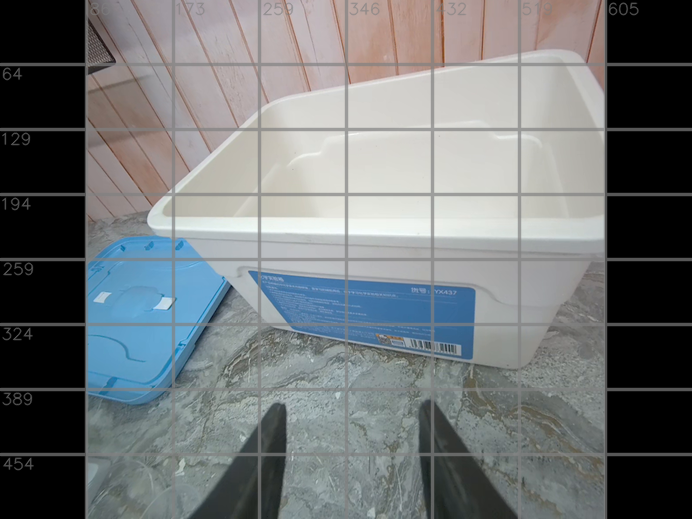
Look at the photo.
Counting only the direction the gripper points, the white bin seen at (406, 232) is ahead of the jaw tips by 78 millimetres.
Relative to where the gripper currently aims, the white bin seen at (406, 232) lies 30 millimetres to the right and 26 millimetres up.
